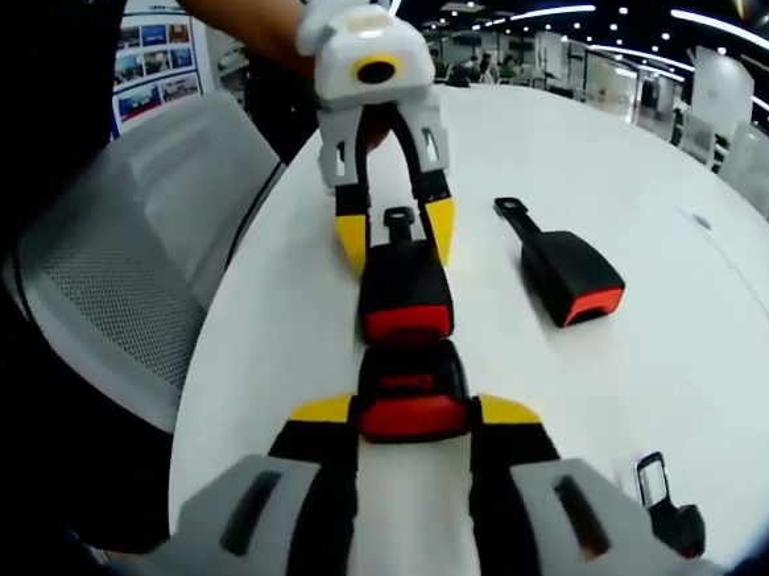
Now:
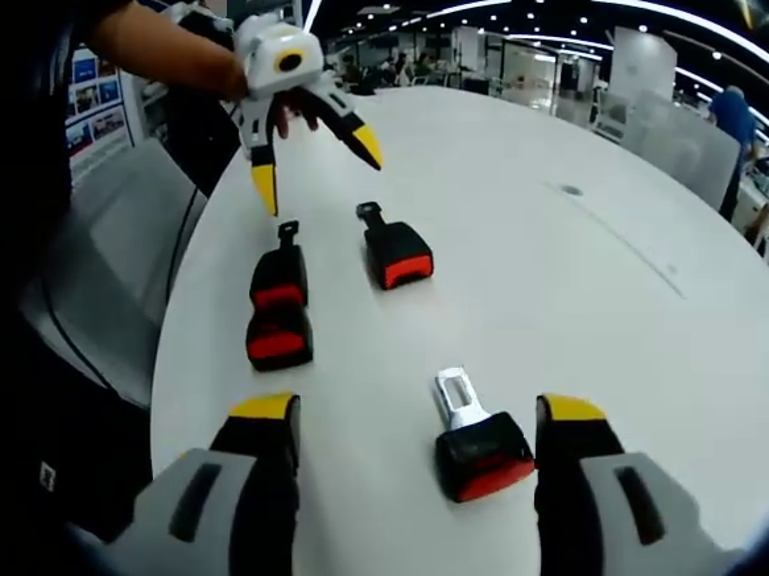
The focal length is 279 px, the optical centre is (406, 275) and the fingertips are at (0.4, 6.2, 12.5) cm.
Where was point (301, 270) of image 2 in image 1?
[443, 286]
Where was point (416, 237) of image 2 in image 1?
[601, 261]
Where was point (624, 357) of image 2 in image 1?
out of view
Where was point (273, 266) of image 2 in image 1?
[392, 274]
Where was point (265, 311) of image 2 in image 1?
[390, 344]
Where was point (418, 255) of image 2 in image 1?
[612, 286]
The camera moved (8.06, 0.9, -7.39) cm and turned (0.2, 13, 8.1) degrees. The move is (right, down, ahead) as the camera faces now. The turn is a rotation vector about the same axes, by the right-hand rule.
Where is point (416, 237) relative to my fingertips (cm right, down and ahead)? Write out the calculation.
In image 1: (601, 261)
Lens distortion: too large to triangulate
Depth by eye ≈ 25.3 cm
Right of the camera = (x - centre x) * depth / focal length = (416 - 406) * 25.3 / 279 = 0.9 cm
Down from the camera = (y - centre y) * depth / focal length = (237 - 275) * 25.3 / 279 = -3.4 cm
Offset = (right, down, depth) - fingertips = (0.9, -3.4, 25.3) - (0.4, 6.2, 12.5) = (0.5, -9.6, 12.8) cm
If I closed now, would that point be between the fingertips? no
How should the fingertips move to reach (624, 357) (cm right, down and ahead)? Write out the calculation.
In image 1: out of view, so can't triangulate
Depth by eye ≈ 17.9 cm
Right of the camera ≈ 18.8 cm
Down from the camera ≈ 7.1 cm
Offset = (right, down, depth) - fingertips = (18.8, 7.1, 17.9) - (0.4, 6.2, 12.5) = (18.4, 0.9, 5.4) cm
If I closed now, would that point be between the fingertips? no
